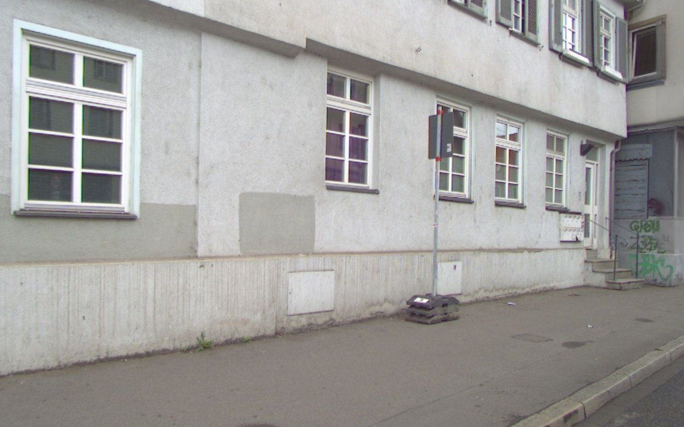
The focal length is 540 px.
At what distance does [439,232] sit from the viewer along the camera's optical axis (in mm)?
9203

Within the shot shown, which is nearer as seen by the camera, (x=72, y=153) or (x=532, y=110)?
(x=72, y=153)

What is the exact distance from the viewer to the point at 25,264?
4.49 m

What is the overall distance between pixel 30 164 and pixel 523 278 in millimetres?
9161

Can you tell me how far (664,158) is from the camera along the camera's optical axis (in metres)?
14.5

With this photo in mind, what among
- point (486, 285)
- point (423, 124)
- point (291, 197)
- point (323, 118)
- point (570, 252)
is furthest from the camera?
point (570, 252)

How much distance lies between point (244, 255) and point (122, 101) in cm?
212

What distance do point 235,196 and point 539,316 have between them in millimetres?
5128

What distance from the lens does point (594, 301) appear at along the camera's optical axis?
411 inches

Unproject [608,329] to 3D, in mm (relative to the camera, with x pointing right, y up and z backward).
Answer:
(3571, -1521, -7713)

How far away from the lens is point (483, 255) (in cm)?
999

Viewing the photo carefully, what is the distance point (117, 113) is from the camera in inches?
211

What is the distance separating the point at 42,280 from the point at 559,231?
1071 centimetres

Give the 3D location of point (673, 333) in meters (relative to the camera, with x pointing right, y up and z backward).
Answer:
(4.37, -1.54, -7.68)

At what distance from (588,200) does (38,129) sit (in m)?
12.5

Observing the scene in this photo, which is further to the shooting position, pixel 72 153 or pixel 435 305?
pixel 435 305

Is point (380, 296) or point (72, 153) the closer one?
point (72, 153)

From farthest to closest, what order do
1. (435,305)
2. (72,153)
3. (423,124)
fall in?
1. (423,124)
2. (435,305)
3. (72,153)

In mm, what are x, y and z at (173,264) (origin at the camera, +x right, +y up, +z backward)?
(-1770, -521, -5505)

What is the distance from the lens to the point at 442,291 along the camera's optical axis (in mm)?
9034

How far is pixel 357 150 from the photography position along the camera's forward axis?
830 centimetres

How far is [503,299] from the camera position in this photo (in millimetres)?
10144

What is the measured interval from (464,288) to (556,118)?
4.85 metres
